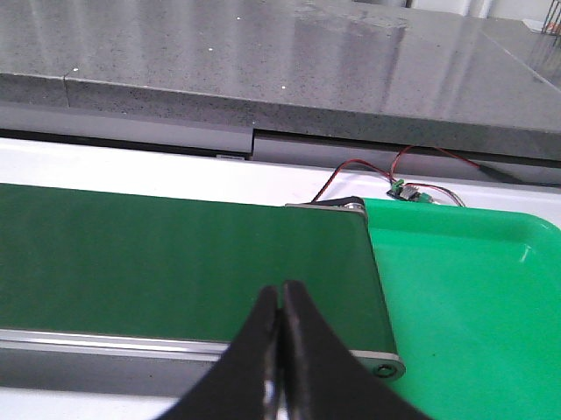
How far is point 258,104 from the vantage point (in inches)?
20.83

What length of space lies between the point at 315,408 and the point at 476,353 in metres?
0.362

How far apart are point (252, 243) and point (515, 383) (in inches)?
9.40

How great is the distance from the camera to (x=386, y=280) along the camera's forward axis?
43.1 centimetres

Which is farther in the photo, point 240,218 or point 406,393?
point 240,218

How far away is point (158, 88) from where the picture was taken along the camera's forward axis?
523 millimetres

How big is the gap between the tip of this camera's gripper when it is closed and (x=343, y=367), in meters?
0.044

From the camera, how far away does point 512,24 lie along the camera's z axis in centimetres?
99.5

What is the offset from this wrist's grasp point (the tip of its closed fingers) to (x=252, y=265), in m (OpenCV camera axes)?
(-0.023, 0.020, 0.224)

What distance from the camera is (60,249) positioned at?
33.1 centimetres

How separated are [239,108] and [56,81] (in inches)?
8.63

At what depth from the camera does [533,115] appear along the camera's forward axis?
0.572 metres

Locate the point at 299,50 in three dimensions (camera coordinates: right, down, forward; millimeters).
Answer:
(35, -241, 698)

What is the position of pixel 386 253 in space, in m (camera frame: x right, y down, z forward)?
(0.116, 0.057, 0.463)

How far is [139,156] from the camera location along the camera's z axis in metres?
0.571

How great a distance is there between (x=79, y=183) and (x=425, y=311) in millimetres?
407

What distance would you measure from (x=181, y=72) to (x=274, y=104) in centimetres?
14.1

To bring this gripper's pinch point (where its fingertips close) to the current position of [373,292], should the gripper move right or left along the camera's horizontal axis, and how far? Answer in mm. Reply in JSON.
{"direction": "right", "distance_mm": 70}

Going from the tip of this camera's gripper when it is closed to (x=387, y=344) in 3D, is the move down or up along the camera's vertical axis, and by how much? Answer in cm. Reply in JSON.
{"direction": "down", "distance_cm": 6.6}

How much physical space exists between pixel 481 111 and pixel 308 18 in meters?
0.431

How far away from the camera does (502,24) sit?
99.3cm

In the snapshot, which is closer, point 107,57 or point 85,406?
point 85,406

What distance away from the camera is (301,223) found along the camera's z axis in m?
0.386

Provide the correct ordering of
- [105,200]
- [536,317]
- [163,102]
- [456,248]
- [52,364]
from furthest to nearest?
[163,102] > [456,248] > [536,317] > [105,200] > [52,364]

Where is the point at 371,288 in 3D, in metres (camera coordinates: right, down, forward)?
(0.072, 0.068, 0.331)

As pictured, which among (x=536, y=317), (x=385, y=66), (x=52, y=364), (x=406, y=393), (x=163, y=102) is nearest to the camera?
(x=52, y=364)

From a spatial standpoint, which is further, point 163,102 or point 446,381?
point 163,102
